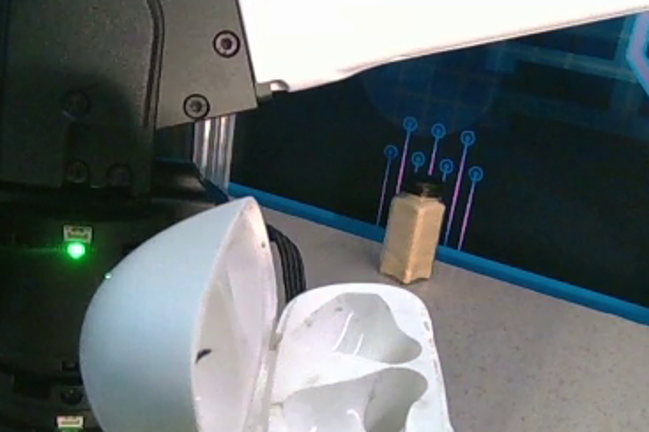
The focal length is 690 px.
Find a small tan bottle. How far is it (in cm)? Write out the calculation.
Pixel: (414, 223)
Opposite edges: (388, 224), (439, 234)
Size in the image = √((439 − 388)² + (234 − 224)²) = 52 px
Actual size ≈ 5.1 cm
Distance from the camera = focal length × actual size ÷ size in the image = 690 × 5.1 ÷ 52 = 67.7 cm
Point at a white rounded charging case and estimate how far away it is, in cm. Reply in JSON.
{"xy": [198, 386], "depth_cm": 6.5}
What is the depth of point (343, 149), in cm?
88.2
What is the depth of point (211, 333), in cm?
7.0
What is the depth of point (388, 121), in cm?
84.6
